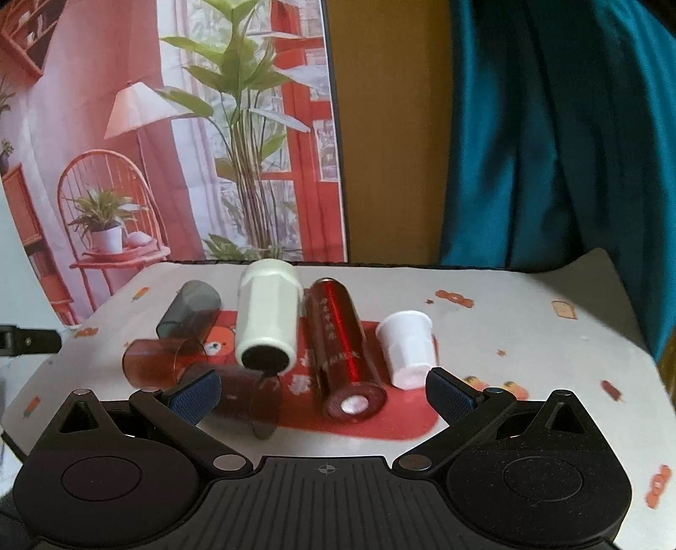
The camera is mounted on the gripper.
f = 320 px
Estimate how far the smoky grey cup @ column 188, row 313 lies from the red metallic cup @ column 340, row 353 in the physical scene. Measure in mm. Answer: Just about 226 mm.
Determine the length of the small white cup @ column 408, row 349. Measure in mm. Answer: I make the small white cup @ column 408, row 349 about 85 mm.
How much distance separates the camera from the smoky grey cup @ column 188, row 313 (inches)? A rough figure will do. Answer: The depth is 16 in.
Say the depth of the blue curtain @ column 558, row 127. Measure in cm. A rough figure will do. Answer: It's about 28 cm away.
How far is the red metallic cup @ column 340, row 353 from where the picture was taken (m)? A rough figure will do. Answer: 0.30 m, roughly.
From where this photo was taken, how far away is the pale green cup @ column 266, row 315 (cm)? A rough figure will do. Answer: 35 cm.
